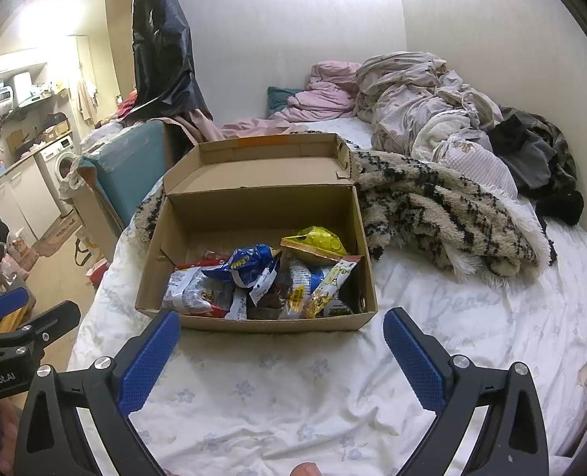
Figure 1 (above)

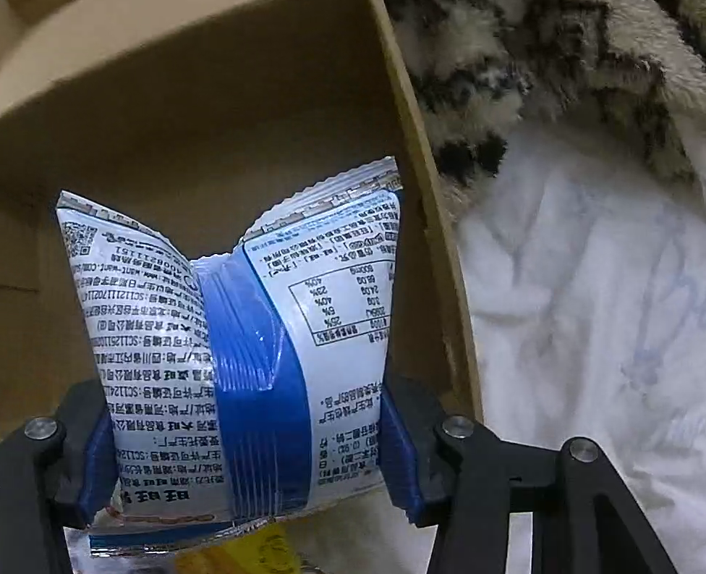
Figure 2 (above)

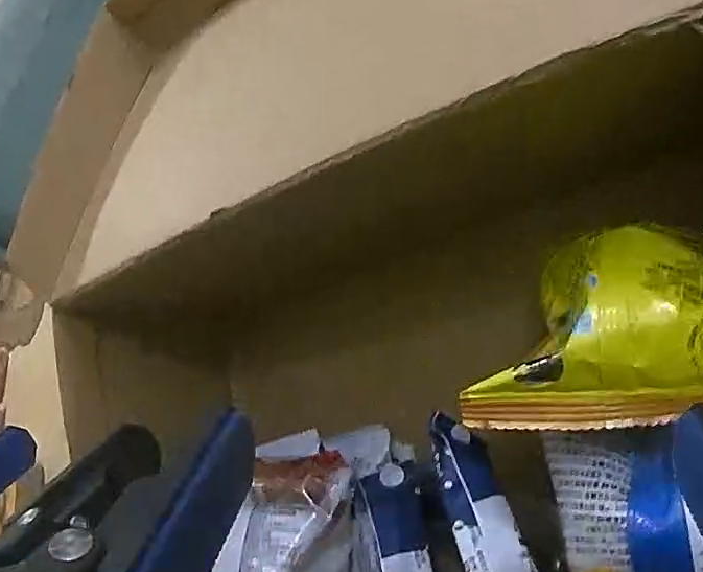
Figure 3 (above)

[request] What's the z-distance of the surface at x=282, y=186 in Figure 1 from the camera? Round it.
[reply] 13 inches
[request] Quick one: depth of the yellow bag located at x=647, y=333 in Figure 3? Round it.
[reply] 6 inches
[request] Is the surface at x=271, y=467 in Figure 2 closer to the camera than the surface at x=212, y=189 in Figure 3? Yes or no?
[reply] yes
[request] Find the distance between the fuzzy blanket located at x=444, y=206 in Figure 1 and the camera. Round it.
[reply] 14 inches
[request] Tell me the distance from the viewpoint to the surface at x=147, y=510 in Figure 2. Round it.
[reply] 3 inches
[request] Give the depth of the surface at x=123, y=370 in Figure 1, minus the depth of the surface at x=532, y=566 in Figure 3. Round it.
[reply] -5 inches
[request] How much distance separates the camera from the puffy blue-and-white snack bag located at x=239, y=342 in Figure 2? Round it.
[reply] 4 inches
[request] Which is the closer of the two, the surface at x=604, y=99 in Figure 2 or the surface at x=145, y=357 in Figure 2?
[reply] the surface at x=145, y=357 in Figure 2
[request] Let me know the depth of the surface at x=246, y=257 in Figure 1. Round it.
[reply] 11 inches
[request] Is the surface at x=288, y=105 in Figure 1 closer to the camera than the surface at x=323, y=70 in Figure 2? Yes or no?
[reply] no
